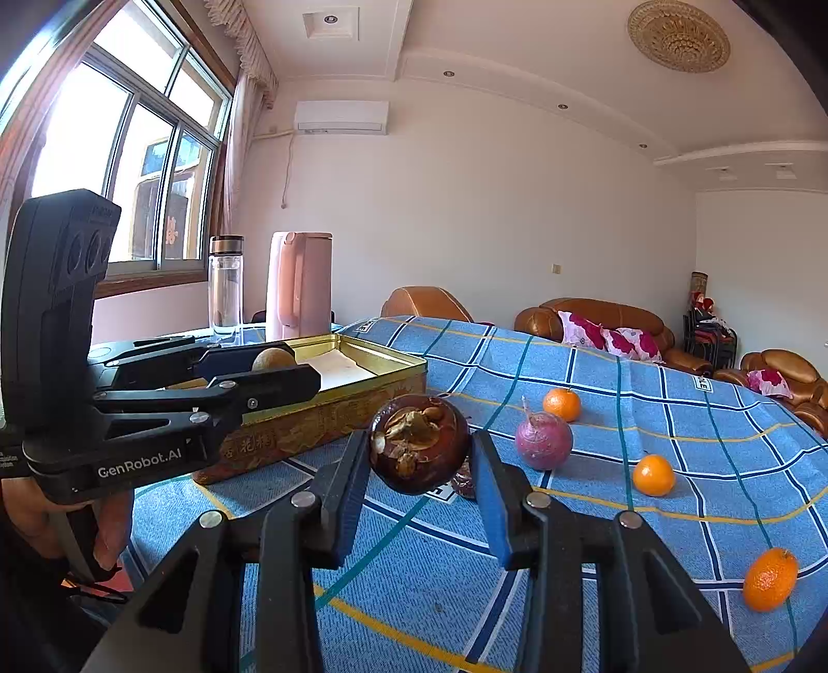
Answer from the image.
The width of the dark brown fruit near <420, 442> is 3.6 cm.
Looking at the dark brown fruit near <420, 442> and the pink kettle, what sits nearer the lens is the dark brown fruit.
